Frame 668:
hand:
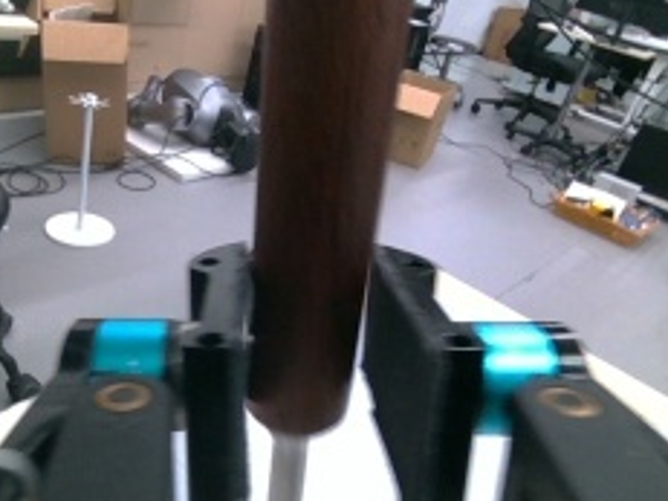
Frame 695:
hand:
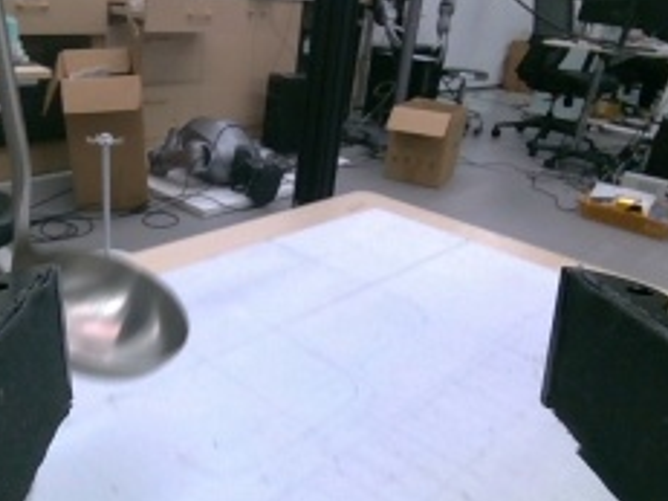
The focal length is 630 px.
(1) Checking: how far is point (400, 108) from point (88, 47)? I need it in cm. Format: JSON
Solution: {"result_cm": 151}
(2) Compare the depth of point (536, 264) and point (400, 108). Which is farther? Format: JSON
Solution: {"result": "point (400, 108)"}
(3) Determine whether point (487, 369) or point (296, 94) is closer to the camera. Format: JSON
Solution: {"result": "point (487, 369)"}
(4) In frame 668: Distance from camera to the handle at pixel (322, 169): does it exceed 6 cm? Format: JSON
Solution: {"result": true}
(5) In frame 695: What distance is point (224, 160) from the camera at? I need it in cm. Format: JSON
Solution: {"result_cm": 271}
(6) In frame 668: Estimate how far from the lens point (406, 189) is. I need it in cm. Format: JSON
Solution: {"result_cm": 292}
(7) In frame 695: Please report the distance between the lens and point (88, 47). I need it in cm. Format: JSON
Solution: {"result_cm": 275}
